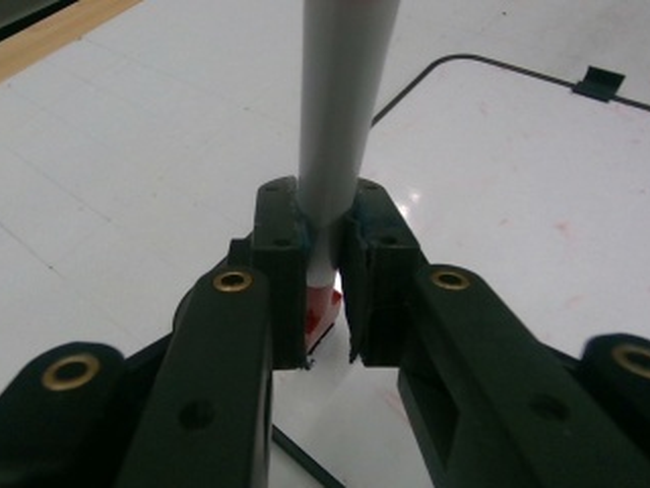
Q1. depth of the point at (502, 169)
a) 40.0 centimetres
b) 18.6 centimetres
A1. b)

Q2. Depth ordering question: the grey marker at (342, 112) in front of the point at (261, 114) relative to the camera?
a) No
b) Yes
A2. b)

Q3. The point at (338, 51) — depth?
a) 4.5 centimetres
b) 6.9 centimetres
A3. b)

